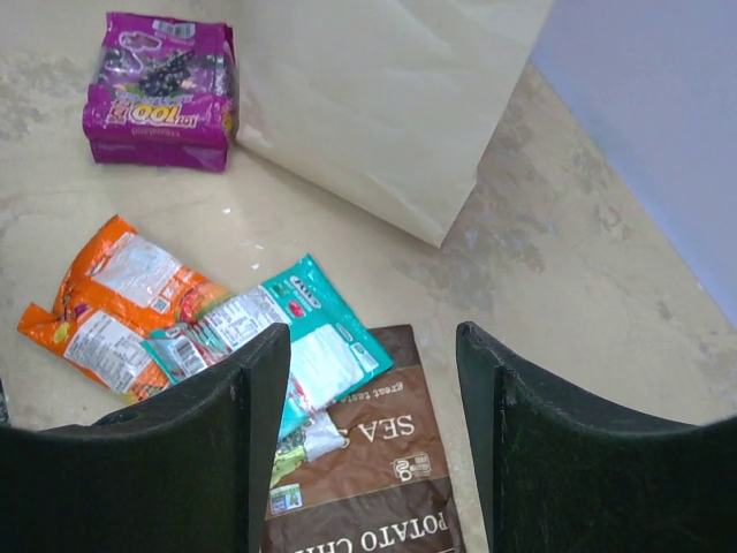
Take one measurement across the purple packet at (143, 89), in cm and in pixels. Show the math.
True size ≈ 13.8 cm
Edge pixels: (90, 85), (235, 97)
Size in the image = √((235 − 90)² + (97 − 85)²) = 145 px
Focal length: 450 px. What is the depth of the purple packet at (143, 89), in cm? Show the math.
Distance from the camera = focal length × true size / size in the image = 450 × 13.8 / 145 = 42.8 cm
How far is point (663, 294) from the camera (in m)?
0.523
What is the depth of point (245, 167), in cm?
49.9
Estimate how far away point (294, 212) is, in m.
0.486
